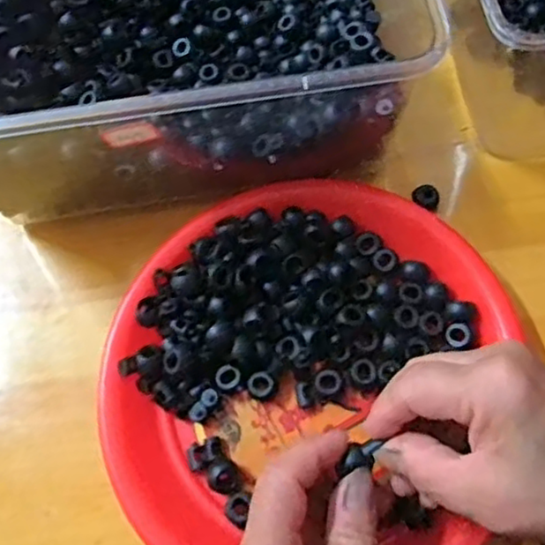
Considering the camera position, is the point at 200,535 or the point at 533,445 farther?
the point at 200,535

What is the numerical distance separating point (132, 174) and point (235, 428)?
6.28 inches

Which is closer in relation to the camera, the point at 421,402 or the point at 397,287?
the point at 421,402

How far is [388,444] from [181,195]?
20.0cm

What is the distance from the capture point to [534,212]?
423 mm

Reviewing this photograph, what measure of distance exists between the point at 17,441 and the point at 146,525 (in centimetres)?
9.9

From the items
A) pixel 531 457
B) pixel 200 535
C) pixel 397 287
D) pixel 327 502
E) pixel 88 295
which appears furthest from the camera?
pixel 88 295

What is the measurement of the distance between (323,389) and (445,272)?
10.1 cm

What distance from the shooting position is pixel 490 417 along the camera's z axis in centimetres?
26.5

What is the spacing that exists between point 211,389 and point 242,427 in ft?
0.090

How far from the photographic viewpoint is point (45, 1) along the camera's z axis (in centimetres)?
44.5

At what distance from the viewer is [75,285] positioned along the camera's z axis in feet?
1.450

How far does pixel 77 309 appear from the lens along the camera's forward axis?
17.09 inches

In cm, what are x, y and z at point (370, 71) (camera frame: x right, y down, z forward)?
(4.7, -9.6, 30.3)

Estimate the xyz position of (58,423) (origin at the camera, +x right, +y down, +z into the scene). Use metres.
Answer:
(-0.122, 0.085, 0.403)

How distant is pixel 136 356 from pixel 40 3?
253 millimetres

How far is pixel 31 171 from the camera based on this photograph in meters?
0.379

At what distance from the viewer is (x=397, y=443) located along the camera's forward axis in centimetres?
30.6

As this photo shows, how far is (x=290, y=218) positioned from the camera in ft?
1.330

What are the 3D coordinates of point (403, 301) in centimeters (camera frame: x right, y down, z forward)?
(7.8, 1.6, 39.4)

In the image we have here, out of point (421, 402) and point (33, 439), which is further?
point (33, 439)

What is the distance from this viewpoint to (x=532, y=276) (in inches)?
16.05

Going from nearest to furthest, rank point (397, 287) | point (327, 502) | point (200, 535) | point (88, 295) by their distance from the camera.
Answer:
1. point (327, 502)
2. point (200, 535)
3. point (397, 287)
4. point (88, 295)
